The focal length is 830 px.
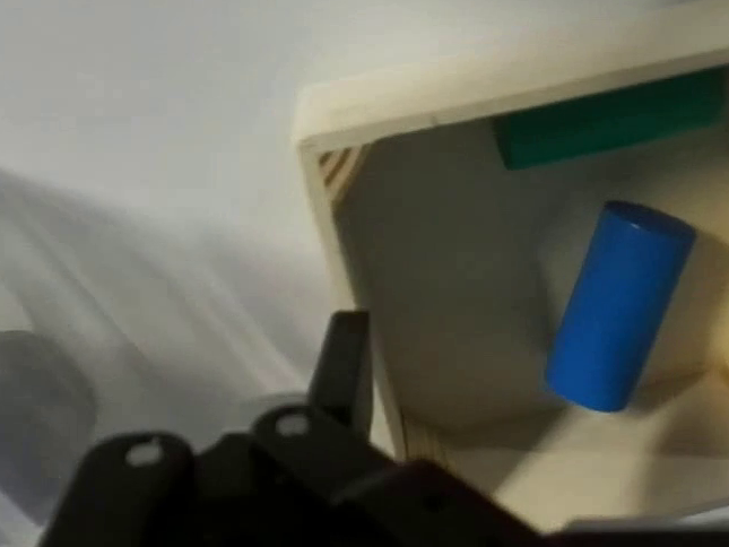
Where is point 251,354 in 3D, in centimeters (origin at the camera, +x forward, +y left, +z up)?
(27.9, 3.7, -2.6)

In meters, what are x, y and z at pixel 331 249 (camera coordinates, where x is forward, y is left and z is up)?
(0.196, 0.007, 0.006)

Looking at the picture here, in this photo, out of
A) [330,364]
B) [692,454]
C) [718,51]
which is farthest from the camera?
[692,454]

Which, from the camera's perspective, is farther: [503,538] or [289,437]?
[289,437]

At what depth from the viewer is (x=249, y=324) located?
10.79 inches

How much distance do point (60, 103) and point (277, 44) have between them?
0.06 meters

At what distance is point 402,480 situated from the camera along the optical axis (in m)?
0.10

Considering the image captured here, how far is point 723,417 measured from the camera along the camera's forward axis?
267 mm

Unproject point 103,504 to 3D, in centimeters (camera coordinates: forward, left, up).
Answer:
(10.2, 3.0, -2.7)

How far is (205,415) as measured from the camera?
28.7 centimetres

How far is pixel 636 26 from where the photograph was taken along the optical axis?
8.68 inches

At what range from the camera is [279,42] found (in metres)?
0.24

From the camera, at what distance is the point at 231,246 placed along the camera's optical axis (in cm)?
26.3

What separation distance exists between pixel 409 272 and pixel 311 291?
0.03 m

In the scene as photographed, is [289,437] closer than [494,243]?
Yes

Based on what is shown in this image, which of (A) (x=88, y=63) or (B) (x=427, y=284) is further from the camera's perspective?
(B) (x=427, y=284)

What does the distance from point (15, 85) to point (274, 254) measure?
8.7cm

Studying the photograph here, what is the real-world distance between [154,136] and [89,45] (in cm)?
3.0

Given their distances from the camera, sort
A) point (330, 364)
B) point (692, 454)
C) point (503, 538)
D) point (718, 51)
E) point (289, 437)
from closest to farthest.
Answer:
1. point (503, 538)
2. point (289, 437)
3. point (330, 364)
4. point (718, 51)
5. point (692, 454)

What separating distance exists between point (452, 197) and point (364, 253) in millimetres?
33

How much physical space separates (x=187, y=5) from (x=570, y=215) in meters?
0.13

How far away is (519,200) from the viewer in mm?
258

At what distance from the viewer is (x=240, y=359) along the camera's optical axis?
0.917 feet
